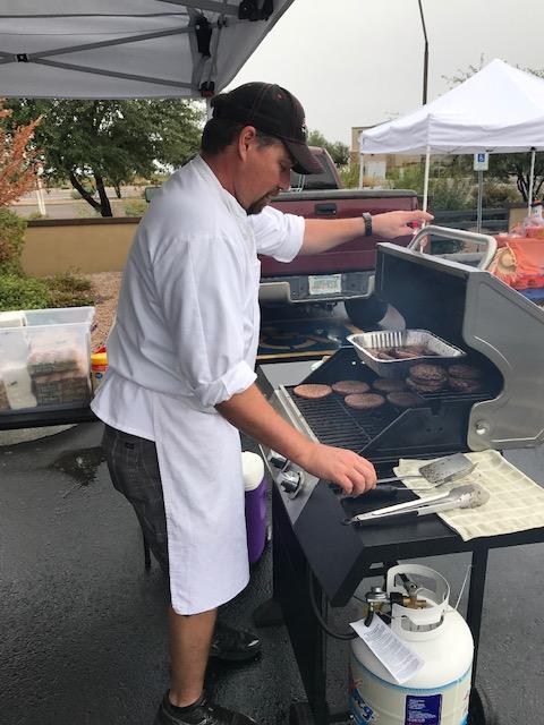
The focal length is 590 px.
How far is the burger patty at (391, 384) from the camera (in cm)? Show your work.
Edges: (372, 384), (405, 387)
Real size ≈ 11.3 cm
Size in the image = √((405 − 372)² + (387 − 384)²) = 33 px
Distance from the camera = focal length × real size ÷ size in the image = 590 × 11.3 ÷ 33 = 202.0 cm
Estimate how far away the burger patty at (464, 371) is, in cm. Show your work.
Edges: (447, 369), (482, 374)
Real size ≈ 10.6 cm
Size in the image = √((482 − 447)² + (374 − 369)²) = 35 px
Distance from the camera = focal length × real size ÷ size in the image = 590 × 10.6 ÷ 35 = 178.7 cm
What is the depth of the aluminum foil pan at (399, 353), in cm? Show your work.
Edges: (357, 354), (464, 351)
Real size ≈ 36.2 cm
Size in the image = √((464 − 357)² + (354 − 351)²) = 107 px
Distance from the camera = focal length × real size ÷ size in the image = 590 × 36.2 ÷ 107 = 199.6 cm
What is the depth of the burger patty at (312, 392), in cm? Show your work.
Edges: (293, 391), (332, 391)
Real size ≈ 14.0 cm
Size in the image = 332 − 293 = 39 px
Distance from the camera = focal length × real size ÷ size in the image = 590 × 14.0 ÷ 39 = 211.8 cm
